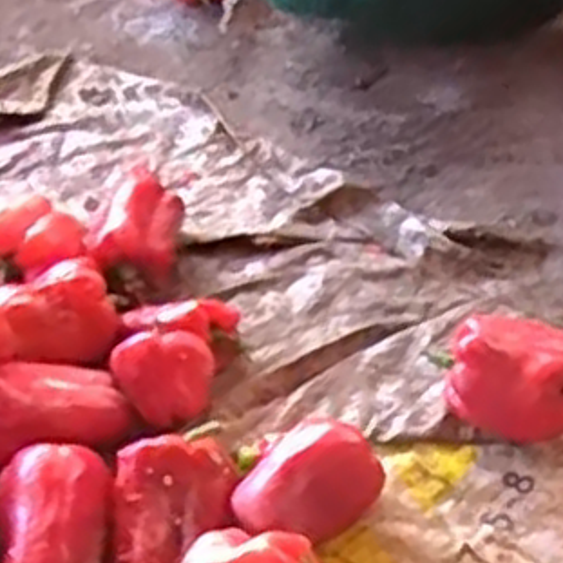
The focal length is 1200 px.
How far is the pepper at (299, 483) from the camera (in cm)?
96.2
